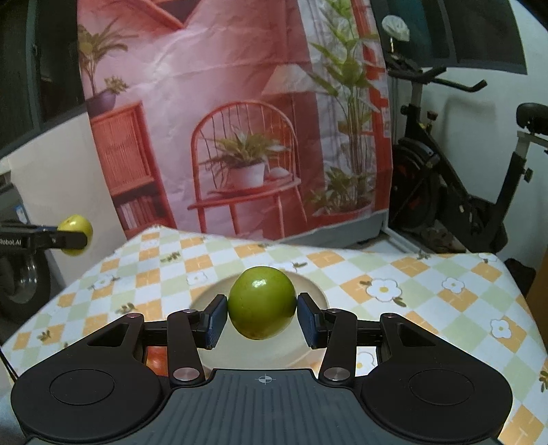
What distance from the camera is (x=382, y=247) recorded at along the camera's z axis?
1.28 m

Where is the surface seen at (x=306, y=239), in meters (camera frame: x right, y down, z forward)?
(0.200, -0.001, 1.163)

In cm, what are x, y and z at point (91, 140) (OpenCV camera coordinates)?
(-81.4, -47.0, 95.6)

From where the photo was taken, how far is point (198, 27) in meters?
0.65

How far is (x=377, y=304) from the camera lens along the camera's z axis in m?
0.33

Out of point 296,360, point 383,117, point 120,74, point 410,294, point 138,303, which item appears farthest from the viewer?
point 383,117

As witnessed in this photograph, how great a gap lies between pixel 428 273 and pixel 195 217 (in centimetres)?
82.4

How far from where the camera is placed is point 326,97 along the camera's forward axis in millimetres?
904

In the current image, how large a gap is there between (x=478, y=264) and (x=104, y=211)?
143.3 cm

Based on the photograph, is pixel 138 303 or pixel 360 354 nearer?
pixel 360 354

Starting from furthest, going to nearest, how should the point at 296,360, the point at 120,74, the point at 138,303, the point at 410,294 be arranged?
the point at 120,74 > the point at 138,303 > the point at 410,294 > the point at 296,360

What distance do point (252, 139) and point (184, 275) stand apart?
622 mm

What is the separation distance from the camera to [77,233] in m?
0.21

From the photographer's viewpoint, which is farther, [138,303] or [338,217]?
[338,217]

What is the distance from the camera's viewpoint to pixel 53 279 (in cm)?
106.2

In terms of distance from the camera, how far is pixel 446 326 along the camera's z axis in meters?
0.26

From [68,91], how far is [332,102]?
140.7 centimetres

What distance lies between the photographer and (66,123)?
870mm

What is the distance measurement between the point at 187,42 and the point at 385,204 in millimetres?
1159

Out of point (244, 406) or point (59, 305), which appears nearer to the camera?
point (244, 406)

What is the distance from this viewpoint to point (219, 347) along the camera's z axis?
311 millimetres

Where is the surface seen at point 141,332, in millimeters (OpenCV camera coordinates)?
(-43, 33, 79)

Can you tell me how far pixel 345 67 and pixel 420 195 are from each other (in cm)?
70.2
